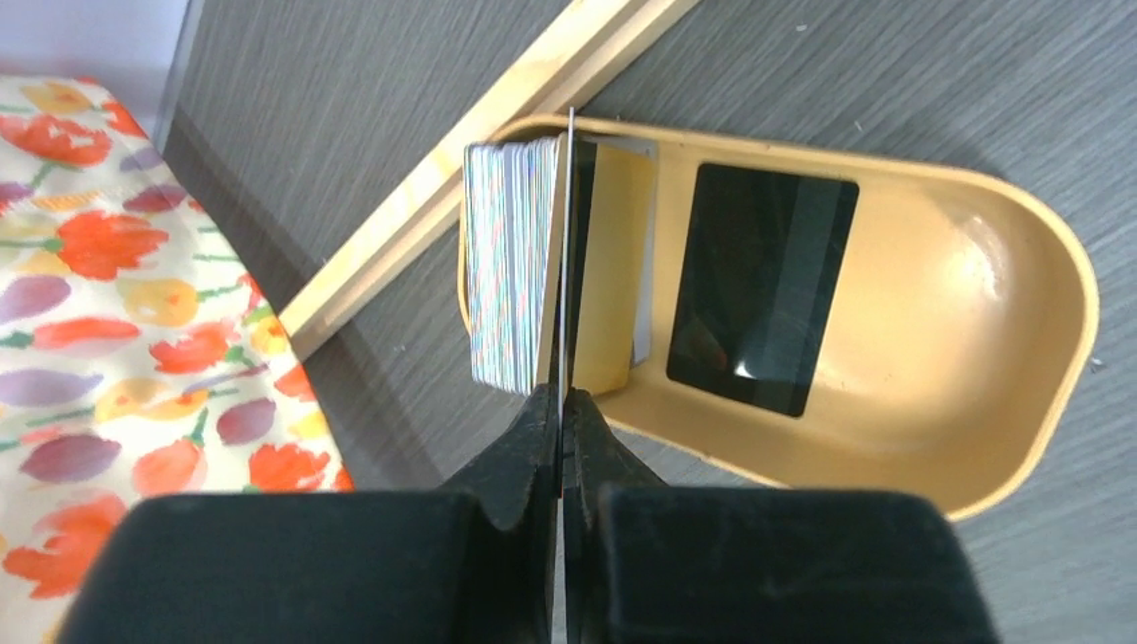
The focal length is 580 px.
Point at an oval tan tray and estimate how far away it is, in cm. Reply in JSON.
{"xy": [960, 329], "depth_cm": 17.7}
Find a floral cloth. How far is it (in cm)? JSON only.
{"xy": [160, 401], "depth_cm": 26.2}
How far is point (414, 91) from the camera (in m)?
0.271
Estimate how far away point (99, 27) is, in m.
0.327
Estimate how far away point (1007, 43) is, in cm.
15.8
